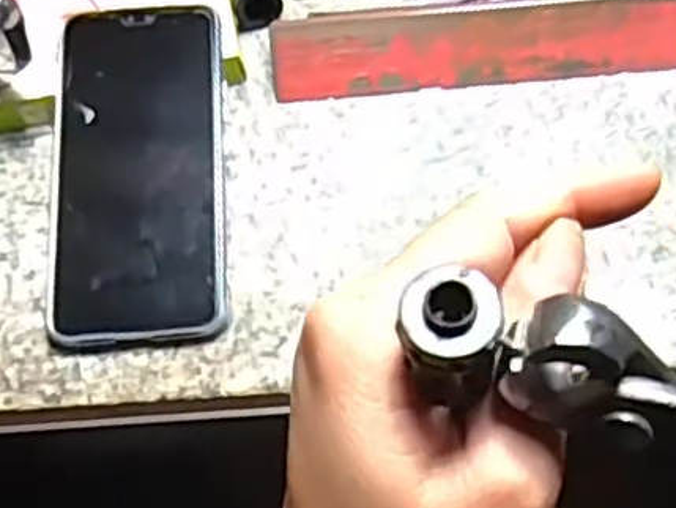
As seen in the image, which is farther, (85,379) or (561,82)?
(561,82)

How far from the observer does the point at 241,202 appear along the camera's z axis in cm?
44.1

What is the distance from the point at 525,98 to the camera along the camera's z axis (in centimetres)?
45.1

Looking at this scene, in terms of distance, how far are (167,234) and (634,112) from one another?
22.1 cm

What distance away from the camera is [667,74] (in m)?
0.450

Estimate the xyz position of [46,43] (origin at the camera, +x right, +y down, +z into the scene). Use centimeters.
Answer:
(-14.0, -10.1, 47.0)

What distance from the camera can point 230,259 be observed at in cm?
42.6

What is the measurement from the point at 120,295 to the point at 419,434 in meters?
0.250

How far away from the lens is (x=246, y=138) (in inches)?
18.01

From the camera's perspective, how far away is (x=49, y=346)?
16.36 inches

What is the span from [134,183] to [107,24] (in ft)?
0.276

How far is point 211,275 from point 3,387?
98 millimetres

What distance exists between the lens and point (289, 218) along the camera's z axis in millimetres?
434

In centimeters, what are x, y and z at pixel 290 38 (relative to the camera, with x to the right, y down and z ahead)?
(-2.2, -10.2, 45.6)

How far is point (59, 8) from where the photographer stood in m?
0.479

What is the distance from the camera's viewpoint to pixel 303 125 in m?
0.458

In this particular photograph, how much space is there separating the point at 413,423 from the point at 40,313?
0.282 metres

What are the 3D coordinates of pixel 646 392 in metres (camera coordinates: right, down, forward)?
(0.057, 0.025, 0.172)

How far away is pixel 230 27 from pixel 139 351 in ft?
0.528
